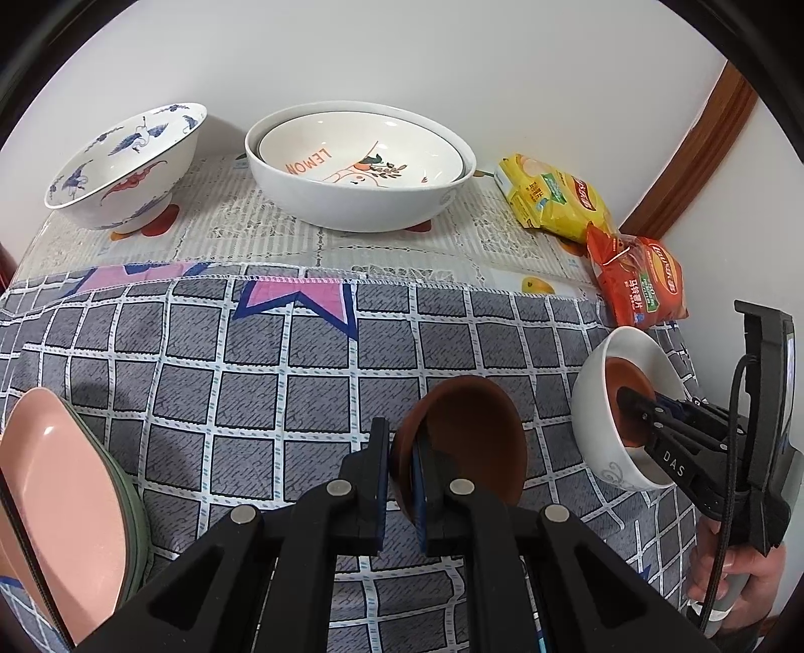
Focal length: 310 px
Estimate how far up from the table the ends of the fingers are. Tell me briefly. The tips are 0.042 m up.
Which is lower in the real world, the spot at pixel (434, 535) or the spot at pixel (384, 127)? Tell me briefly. It's the spot at pixel (384, 127).
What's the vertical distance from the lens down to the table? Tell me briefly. It's 0.170 m up.
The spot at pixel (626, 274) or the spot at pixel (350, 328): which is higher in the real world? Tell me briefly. The spot at pixel (626, 274) is higher.
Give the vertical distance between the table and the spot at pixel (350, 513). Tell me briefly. It's 0.086 m up.
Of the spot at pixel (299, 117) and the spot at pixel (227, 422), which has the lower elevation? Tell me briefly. It's the spot at pixel (227, 422).
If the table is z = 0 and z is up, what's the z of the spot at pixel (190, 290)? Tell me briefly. Its height is 0.018 m.
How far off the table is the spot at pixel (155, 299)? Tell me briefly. Its height is 0.020 m.
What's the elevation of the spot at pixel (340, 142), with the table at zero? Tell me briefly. It's 0.027 m up.
